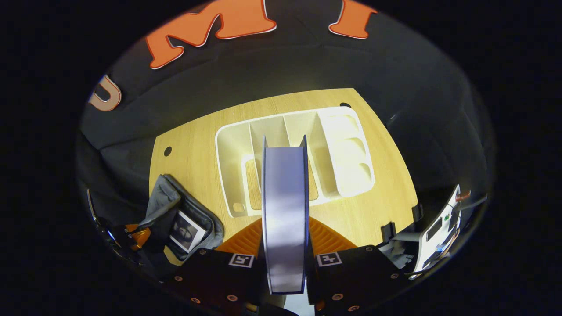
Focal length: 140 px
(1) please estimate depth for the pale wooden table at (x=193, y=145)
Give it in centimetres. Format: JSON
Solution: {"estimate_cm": 51}
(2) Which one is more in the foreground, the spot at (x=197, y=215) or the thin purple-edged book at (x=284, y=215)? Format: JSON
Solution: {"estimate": "thin purple-edged book at (x=284, y=215)"}
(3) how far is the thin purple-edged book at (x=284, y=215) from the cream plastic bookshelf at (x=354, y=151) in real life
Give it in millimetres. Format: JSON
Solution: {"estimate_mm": 242}
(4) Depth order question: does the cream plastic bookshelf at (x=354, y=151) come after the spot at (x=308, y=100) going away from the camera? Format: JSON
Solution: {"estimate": false}
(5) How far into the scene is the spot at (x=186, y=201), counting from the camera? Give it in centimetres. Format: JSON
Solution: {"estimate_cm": 39}
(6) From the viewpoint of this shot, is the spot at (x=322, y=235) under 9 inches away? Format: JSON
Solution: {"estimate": true}
